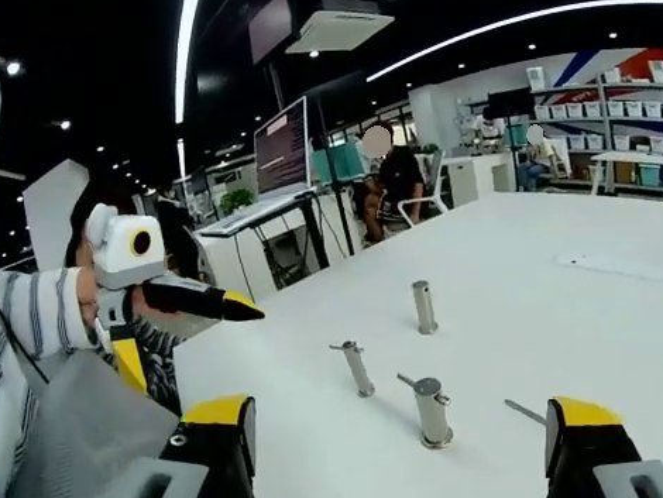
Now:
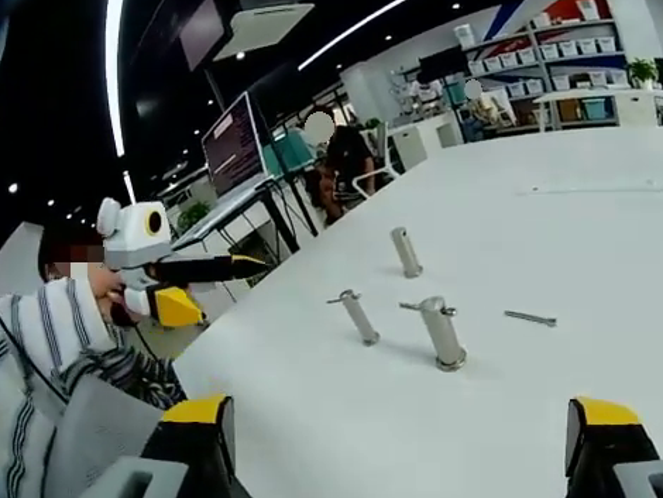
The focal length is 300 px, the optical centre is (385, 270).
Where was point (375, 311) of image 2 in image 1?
[379, 361]
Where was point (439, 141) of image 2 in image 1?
[492, 181]
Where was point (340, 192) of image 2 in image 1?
[384, 211]
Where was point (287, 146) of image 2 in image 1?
[340, 154]
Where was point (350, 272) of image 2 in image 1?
[364, 313]
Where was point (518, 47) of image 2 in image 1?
[585, 99]
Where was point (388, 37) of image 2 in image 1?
[461, 65]
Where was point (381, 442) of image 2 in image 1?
out of view
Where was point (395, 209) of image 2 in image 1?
[426, 254]
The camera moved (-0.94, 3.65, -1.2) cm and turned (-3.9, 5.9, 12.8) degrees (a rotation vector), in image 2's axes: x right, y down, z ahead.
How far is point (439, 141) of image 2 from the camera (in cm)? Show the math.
In image 1: (492, 181)
Lens distortion: too large to triangulate
Depth ≈ 350.5 cm
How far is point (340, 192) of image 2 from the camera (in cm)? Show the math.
In image 1: (384, 211)
Lens distortion: small
Without the rotation = (384, 211) rotated by (3.9, -5.9, -12.8) degrees = (337, 194)
Parallax in x = 337 − 340 = -3 px, too small to triangulate
Depth ≈ 230.1 cm
